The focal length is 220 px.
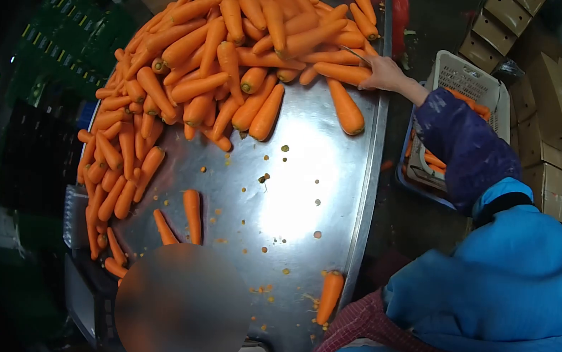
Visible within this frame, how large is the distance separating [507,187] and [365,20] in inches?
21.74

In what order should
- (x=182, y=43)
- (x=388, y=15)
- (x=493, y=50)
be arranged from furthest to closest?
(x=493, y=50) → (x=388, y=15) → (x=182, y=43)

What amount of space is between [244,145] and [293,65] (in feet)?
0.710

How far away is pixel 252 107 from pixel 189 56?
0.197 metres

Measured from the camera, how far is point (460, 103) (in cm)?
22.4

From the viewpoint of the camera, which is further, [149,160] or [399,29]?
[399,29]

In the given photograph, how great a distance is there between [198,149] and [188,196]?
0.133 metres

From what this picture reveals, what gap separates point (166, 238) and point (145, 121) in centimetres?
30.6

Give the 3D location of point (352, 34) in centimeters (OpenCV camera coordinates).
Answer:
(15.6, -33.3, 41.8)

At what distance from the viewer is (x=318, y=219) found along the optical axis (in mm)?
449

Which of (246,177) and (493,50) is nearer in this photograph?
(246,177)

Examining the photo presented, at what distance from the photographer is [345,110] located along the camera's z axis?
0.434 meters

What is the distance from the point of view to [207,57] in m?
0.404

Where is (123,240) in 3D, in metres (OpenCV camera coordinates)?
(-0.519, 0.206, 0.559)

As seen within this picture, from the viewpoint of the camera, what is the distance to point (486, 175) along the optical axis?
0.569 ft

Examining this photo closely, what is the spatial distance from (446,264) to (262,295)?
398mm

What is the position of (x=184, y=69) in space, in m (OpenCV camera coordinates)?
(-0.232, -0.240, 0.435)

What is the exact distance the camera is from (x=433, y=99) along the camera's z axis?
10.35 inches

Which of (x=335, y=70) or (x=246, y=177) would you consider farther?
(x=246, y=177)

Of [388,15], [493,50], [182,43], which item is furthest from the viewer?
[493,50]

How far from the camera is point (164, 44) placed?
15.20 inches

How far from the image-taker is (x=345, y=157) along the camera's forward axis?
462mm

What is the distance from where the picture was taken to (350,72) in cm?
42.3
